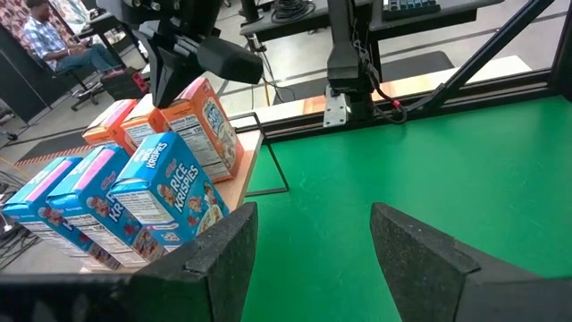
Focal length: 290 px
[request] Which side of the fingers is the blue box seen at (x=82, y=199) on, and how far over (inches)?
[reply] 7.6 in to the left
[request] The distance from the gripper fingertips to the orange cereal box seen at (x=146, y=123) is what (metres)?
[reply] 0.297 m
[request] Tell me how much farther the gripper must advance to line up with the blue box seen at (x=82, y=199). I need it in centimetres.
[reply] 13.2 cm
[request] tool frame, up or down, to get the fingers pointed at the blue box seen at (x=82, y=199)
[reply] down
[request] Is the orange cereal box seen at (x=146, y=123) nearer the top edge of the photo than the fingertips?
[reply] yes
